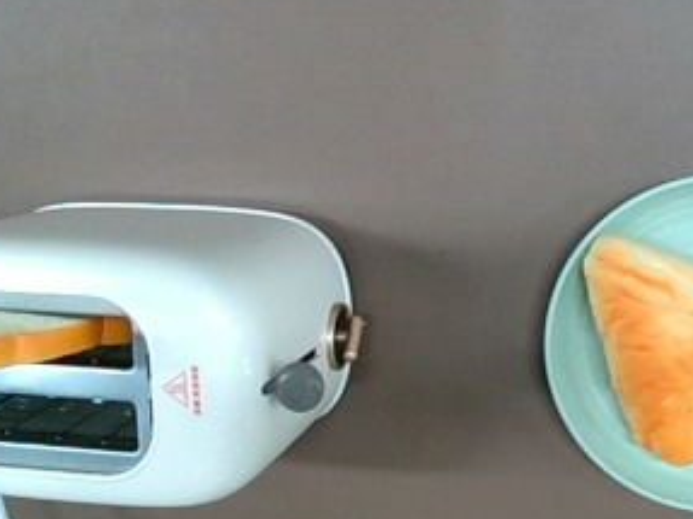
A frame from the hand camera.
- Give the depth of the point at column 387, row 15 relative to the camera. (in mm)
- 548 millimeters
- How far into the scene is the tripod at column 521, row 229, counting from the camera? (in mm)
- I can't find the tripod in this picture.
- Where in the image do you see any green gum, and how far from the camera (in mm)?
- I don't see the green gum anywhere in the frame.
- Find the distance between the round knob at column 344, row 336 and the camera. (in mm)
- 546 millimeters
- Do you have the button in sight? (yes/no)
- yes
